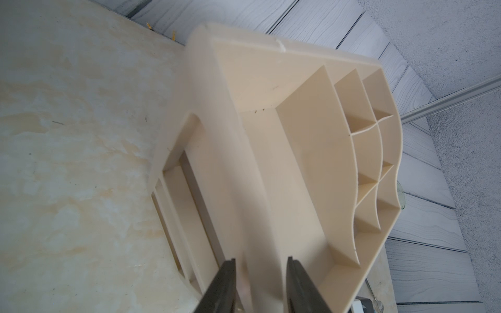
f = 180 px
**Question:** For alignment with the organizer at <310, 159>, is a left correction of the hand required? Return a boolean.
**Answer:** false

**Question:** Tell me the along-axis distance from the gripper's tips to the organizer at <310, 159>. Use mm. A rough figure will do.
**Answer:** The organizer at <310, 159>: 70 millimetres.

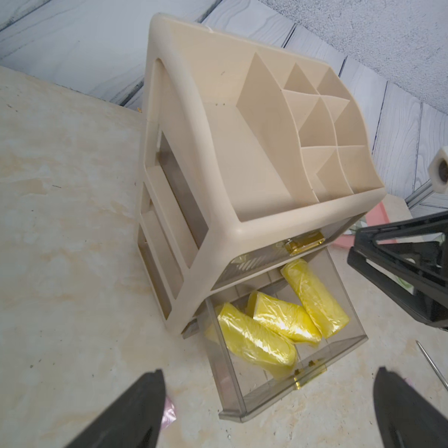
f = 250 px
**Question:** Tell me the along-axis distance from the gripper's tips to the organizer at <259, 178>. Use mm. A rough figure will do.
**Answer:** The organizer at <259, 178>: 160 millimetres.

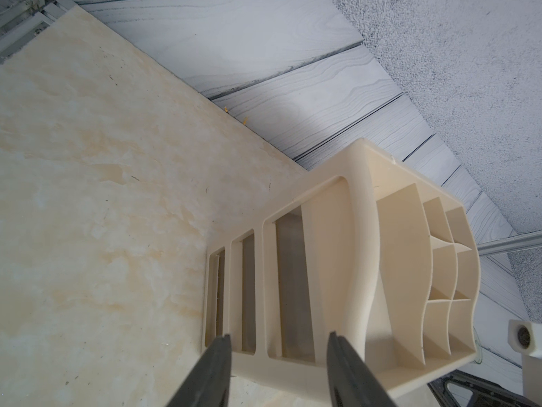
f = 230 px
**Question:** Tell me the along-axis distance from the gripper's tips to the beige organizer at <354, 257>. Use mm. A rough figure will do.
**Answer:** The beige organizer at <354, 257>: 55 millimetres.

